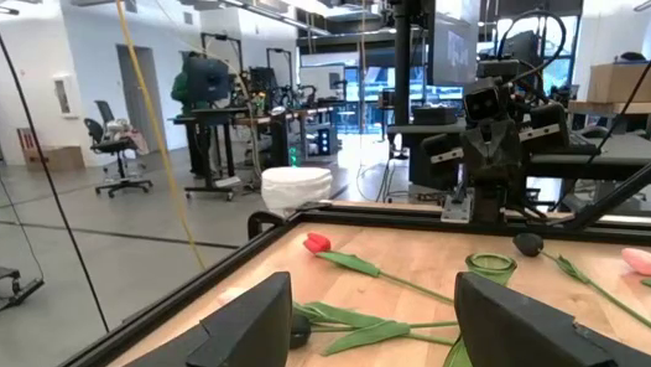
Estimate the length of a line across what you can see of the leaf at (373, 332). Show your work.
Physical span ≈ 8.8 cm
Endpoints: (329, 345), (406, 324)
Span in the image = √((406 − 329)² + (345 − 324)²) = 80 px
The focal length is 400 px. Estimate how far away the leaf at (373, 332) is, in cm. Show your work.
Distance from the camera = focal length × physical span / span in the image = 400 × 8.8 / 80 = 44.0 cm
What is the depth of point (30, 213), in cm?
429.8
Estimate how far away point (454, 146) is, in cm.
61.2
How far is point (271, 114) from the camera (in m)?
4.54
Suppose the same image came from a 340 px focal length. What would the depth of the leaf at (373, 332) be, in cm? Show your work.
Distance from the camera = focal length × physical span / span in the image = 340 × 8.8 / 80 = 37.4 cm
